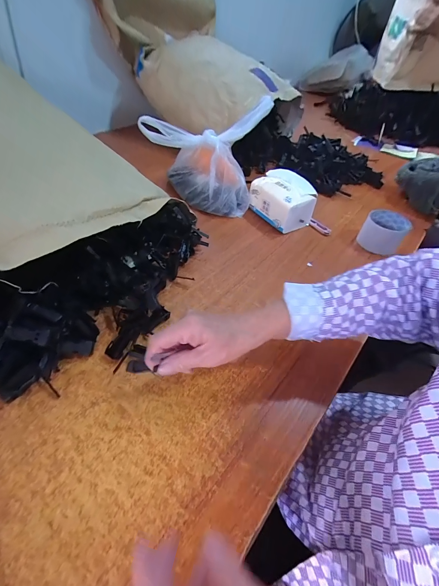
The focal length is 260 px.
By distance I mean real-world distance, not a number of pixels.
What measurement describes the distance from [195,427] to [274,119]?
1.047 metres

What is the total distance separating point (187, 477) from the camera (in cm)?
28.9

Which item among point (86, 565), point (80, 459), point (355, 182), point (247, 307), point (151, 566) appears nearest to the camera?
point (151, 566)

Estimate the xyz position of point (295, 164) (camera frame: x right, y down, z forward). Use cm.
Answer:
(22.1, -37.2, 76.9)

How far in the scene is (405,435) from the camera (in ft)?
0.705

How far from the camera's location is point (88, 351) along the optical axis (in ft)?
1.205

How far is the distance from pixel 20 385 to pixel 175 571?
0.258 meters

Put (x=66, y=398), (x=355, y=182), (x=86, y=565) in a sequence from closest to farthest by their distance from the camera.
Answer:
1. (x=86, y=565)
2. (x=66, y=398)
3. (x=355, y=182)

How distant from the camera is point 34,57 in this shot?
2.607 ft

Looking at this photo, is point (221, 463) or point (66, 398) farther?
point (66, 398)

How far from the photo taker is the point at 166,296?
0.457 m

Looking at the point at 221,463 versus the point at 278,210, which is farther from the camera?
the point at 278,210

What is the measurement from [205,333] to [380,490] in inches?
8.62

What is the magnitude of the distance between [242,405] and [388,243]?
0.458 metres

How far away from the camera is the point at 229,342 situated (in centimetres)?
28.9

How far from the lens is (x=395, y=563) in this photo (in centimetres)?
18.3

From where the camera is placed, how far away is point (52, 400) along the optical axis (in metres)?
0.329

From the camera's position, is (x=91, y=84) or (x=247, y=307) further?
(x=91, y=84)

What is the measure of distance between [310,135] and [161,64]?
473 mm

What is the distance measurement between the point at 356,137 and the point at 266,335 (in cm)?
110.6

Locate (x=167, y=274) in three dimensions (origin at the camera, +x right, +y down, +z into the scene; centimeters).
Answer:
(-9.3, -3.3, 47.4)

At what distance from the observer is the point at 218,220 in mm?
612

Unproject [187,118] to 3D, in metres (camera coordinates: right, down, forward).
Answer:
(-0.093, -0.516, 0.780)
